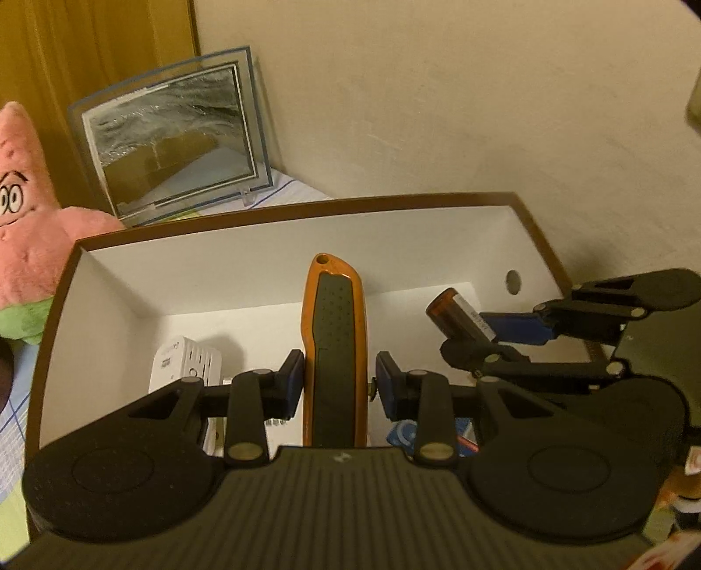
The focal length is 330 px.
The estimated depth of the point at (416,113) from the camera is 0.248m.
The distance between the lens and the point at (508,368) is 0.125m.
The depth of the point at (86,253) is 0.191m.
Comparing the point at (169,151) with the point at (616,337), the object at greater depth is the point at (169,151).
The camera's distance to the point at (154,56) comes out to 0.285m.
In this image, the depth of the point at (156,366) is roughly 0.215m.
